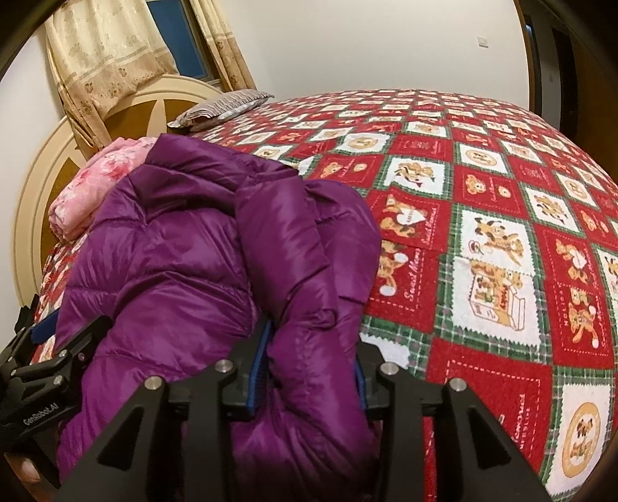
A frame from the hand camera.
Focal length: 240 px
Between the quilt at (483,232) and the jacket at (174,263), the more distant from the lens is the quilt.
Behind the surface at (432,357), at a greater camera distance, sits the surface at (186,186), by 2.8 cm.
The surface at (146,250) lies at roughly 12.0 cm from the camera.
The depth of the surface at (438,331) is 11.9 cm.
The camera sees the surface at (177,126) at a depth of 110.8 cm.
